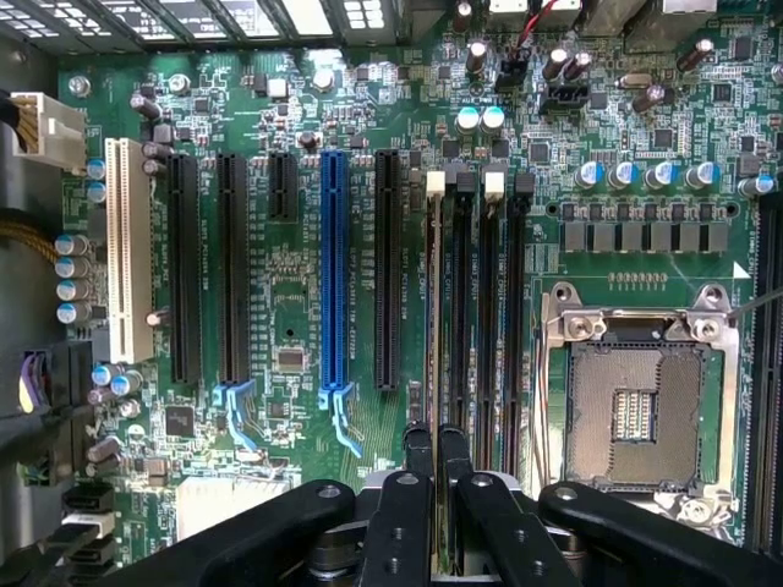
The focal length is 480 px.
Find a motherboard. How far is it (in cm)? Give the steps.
Location: (482, 226)
Opposite edges: (65, 293), (756, 270)
Size in the image = √((756 - 65)² + (293 - 270)²) = 691 px
Physical size ≈ 26.9 cm
Depth = focal length · physical size / size in the image = 480 · 26.9 / 691 = 18.7 cm
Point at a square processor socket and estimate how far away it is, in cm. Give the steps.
Location: (631, 440)
Opposite edges: (634, 489), (639, 343)
Size in the image = √((639 - 634)² + (489 - 343)²) = 146 px
Physical size ≈ 5.7 cm
Depth = focal length · physical size / size in the image = 480 · 5.7 / 146 = 18.7 cm
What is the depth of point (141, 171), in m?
0.19
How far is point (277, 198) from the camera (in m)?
0.18
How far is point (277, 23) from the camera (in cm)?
17.1
